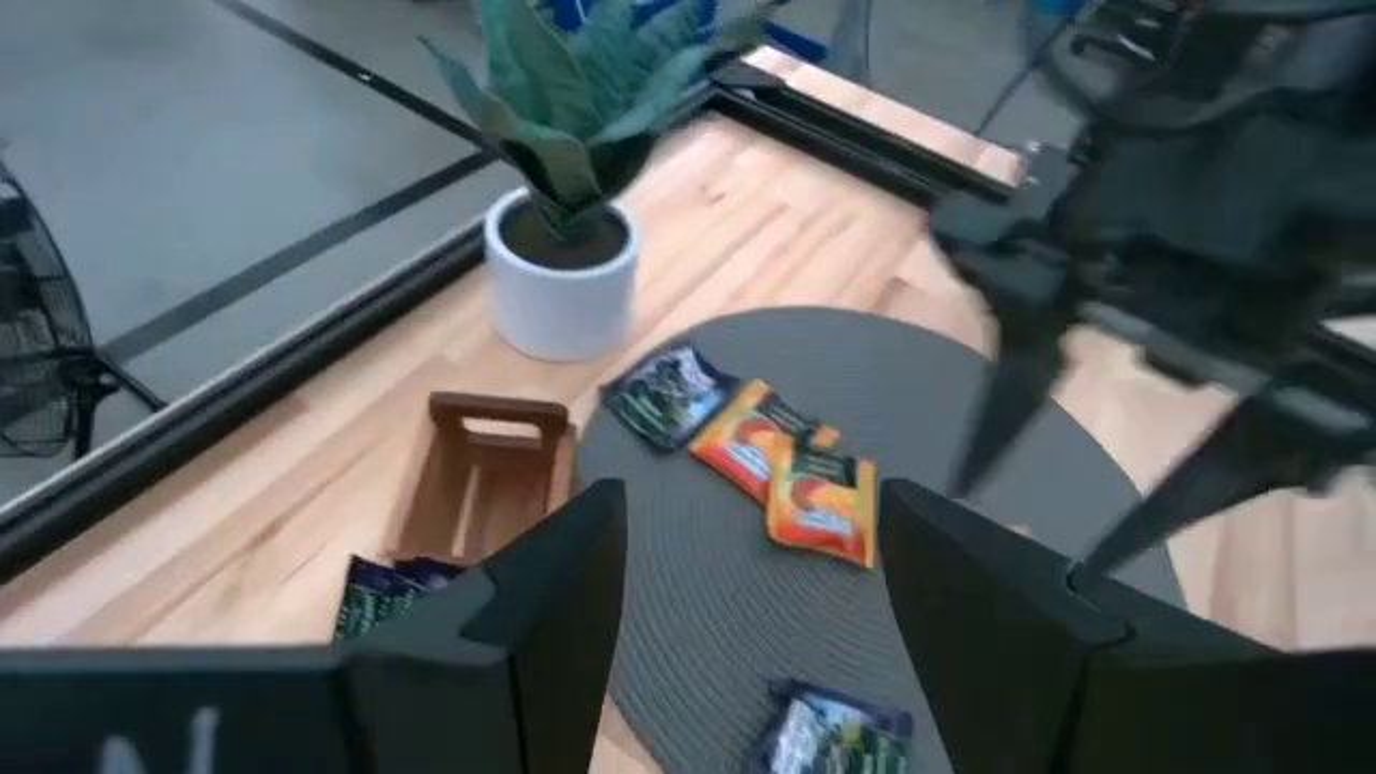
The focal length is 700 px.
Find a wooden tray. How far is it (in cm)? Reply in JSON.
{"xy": [489, 474], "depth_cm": 38.1}
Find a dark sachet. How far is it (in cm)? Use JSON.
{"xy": [667, 396], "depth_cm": 44.1}
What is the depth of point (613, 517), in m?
0.09
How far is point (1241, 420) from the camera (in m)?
0.20
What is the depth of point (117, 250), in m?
1.57
